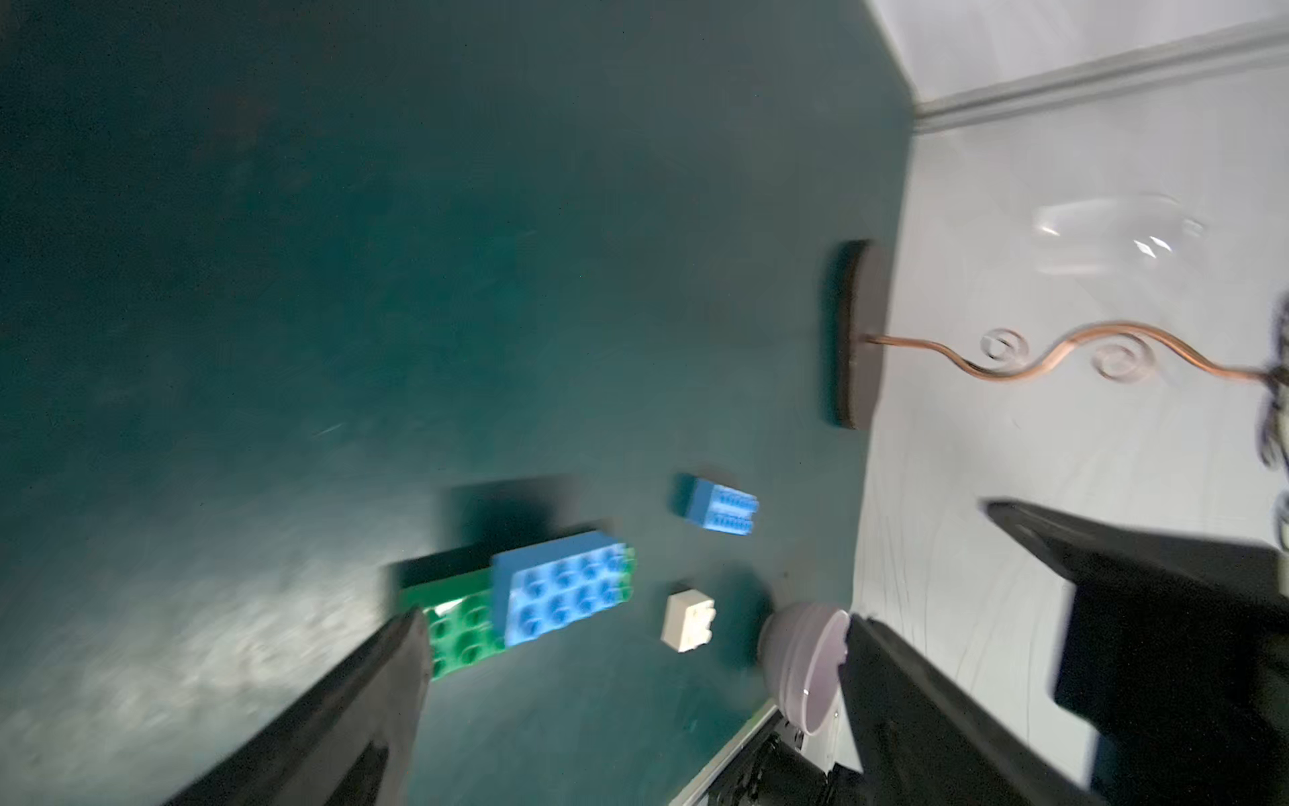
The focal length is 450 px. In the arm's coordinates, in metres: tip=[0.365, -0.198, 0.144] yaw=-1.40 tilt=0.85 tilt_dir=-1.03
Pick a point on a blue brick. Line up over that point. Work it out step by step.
Blue brick: at (722, 508)
Where the gripper would land: (401, 478)
Offset right in the picture: about 0.218 m
Offset up in the picture: about -0.079 m
Picture right, in the arm's axes = (cos(yaw), sin(yaw)) = (cos(-1.40), sin(-1.40)) = (0.170, -0.985)
Picture up, in the arm's axes = (-sin(yaw), cos(yaw)) = (0.985, 0.170)
Move = offset right * picture right + offset up * picture up = 0.218 * (0.170, -0.985) + (-0.079) * (0.985, 0.170) = (-0.041, -0.228) m
Target = tip + move = (0.365, -0.198) + (-0.041, -0.228) = (0.324, -0.426) m
Length of the move = sqrt((-0.041)^2 + (-0.228)^2) = 0.232 m
Lined up before the move (within 0.02 m)? 0.232 >= 0.02, so no
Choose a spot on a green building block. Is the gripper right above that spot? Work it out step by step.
Green building block: at (454, 600)
Where the gripper would land: (401, 478)
Offset right in the picture: about 0.009 m
Offset up in the picture: about -0.047 m
Picture right, in the arm's axes = (cos(yaw), sin(yaw)) = (cos(-1.40), sin(-1.40)) = (0.170, -0.985)
Picture up, in the arm's axes = (-sin(yaw), cos(yaw)) = (0.985, 0.170)
Move = offset right * picture right + offset up * picture up = 0.009 * (0.170, -0.985) + (-0.047) * (0.985, 0.170) = (-0.045, -0.017) m
Target = tip + move = (0.365, -0.198) + (-0.045, -0.017) = (0.320, -0.215) m
Length of the move = sqrt((-0.045)^2 + (-0.017)^2) = 0.048 m
Lined up (within 0.02 m)? 0.048 >= 0.02, so no
